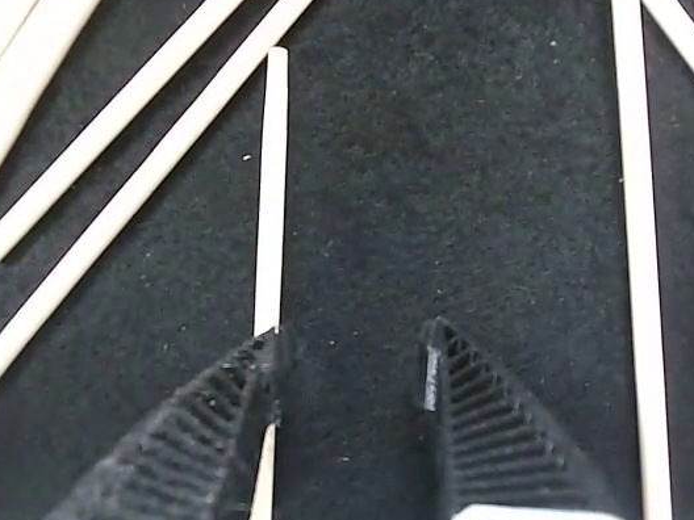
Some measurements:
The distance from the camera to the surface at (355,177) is 14.2 cm.
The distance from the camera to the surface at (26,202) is 13.8 cm.
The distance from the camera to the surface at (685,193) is 14.4 cm.
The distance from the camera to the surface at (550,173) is 14.4 cm.
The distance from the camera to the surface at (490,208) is 14.3 cm.
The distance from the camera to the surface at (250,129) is 14.2 cm.
